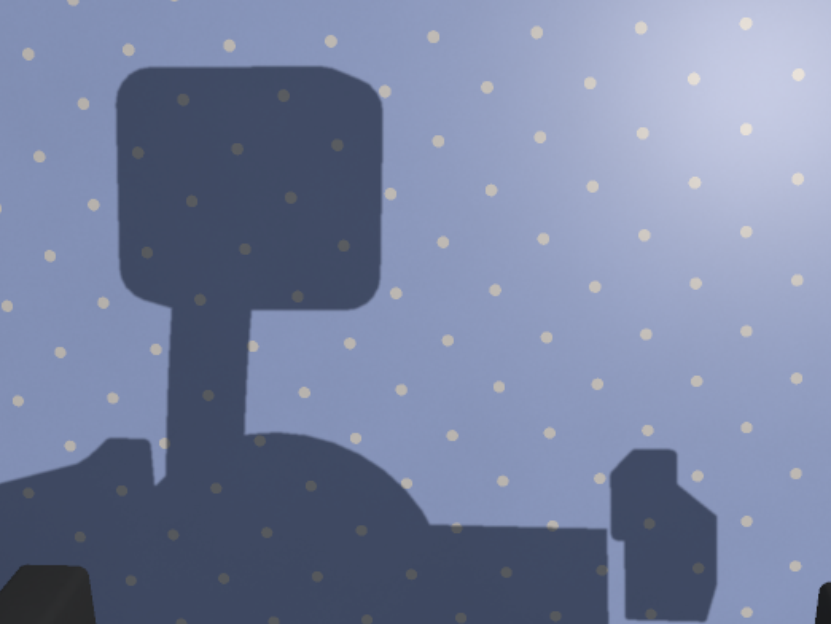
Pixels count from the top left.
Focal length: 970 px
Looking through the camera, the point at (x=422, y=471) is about 197 millimetres away.
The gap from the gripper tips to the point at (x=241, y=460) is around 85 millimetres.
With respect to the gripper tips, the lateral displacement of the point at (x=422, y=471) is 11 millimetres to the left.
